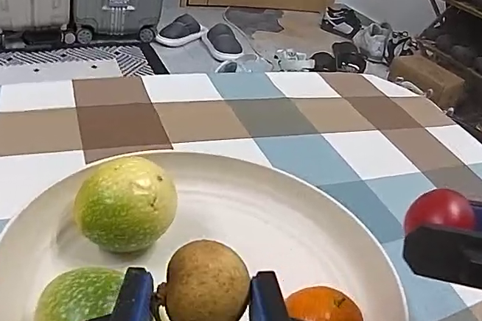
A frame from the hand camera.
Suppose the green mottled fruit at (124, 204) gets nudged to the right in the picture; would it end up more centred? yes
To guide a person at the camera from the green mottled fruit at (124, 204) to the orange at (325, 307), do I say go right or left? right
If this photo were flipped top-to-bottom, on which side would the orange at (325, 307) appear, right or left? right
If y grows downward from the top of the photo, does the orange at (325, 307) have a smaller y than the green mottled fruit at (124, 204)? no
